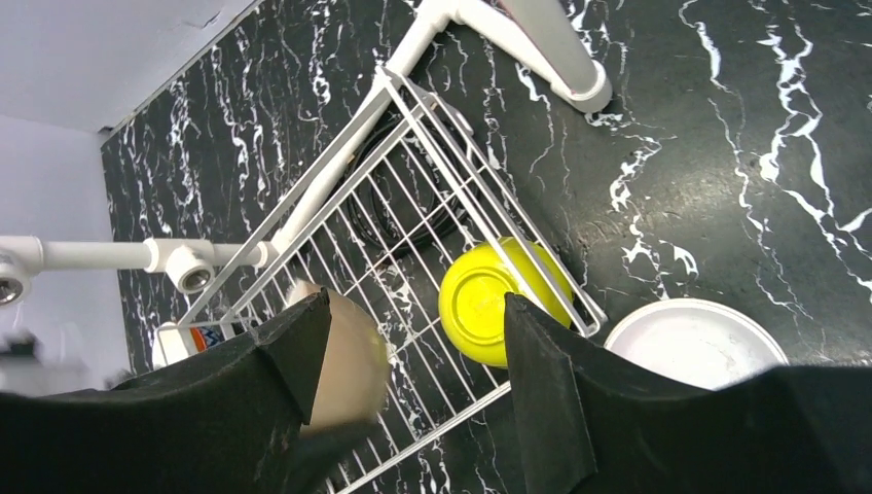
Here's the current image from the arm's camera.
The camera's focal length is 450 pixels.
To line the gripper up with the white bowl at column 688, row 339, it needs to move 7.5 in to the right.
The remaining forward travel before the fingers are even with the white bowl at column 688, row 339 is 2.8 in.
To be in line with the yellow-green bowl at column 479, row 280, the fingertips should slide 1.7 in to the right.
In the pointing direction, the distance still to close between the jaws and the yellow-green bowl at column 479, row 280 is 4.8 in.
